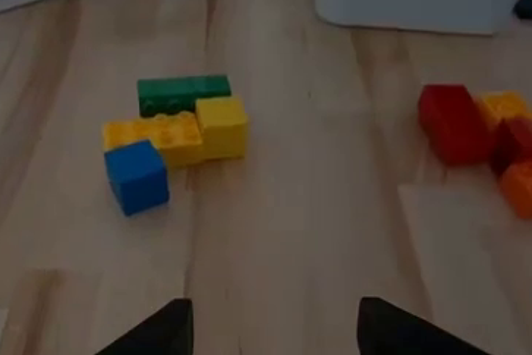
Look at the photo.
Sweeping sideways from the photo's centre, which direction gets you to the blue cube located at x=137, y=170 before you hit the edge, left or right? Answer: Left
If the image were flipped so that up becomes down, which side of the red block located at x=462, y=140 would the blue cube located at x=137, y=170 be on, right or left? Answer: Left
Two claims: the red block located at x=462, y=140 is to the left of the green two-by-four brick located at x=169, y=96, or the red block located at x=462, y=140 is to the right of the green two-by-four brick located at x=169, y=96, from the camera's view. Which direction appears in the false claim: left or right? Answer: Left
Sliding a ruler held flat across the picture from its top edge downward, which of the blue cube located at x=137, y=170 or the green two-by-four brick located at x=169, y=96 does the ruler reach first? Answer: The green two-by-four brick
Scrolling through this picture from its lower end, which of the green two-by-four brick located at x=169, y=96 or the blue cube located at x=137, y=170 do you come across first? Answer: The blue cube
